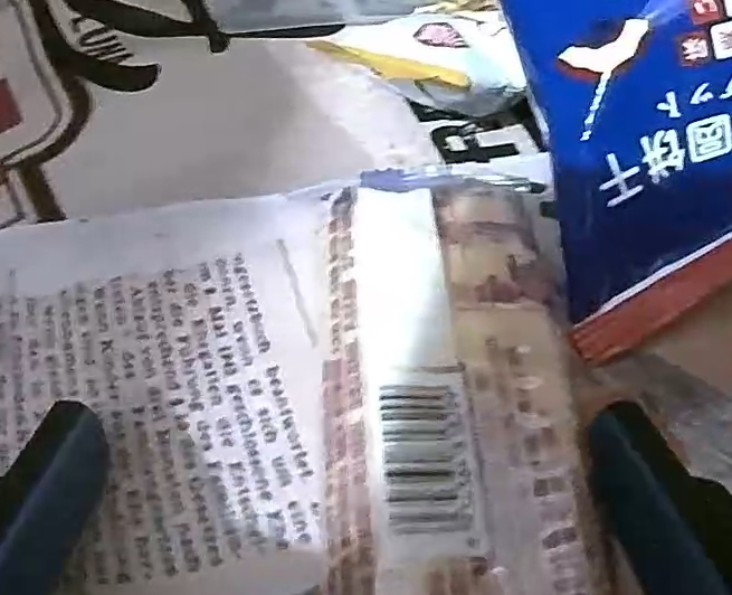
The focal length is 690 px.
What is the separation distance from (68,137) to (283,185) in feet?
0.209

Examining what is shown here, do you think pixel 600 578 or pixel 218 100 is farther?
pixel 218 100

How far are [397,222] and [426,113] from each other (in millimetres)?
72

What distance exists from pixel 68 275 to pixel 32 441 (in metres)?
0.055

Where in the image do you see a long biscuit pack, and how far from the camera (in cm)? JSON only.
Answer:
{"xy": [460, 453], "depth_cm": 10.2}

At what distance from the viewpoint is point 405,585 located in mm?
90

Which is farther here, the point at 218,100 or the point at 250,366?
the point at 218,100

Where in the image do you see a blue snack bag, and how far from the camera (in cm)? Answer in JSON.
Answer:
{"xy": [684, 129], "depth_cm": 13.3}

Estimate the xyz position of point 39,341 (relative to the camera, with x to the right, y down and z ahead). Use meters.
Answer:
(-0.067, 0.010, 0.131)

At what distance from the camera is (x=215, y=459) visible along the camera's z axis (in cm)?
12.1

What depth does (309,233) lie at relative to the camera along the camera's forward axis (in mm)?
157

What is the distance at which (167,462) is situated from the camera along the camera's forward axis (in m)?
0.120

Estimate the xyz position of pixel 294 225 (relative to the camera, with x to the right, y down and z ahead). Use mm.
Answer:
(-17, -17, 159)

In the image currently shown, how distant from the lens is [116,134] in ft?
0.572

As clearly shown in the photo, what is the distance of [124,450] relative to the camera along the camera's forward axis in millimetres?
120

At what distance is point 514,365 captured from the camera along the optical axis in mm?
112

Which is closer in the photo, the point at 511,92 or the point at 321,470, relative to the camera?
the point at 321,470

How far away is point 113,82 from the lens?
7.36 inches

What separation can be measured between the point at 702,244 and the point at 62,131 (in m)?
0.167
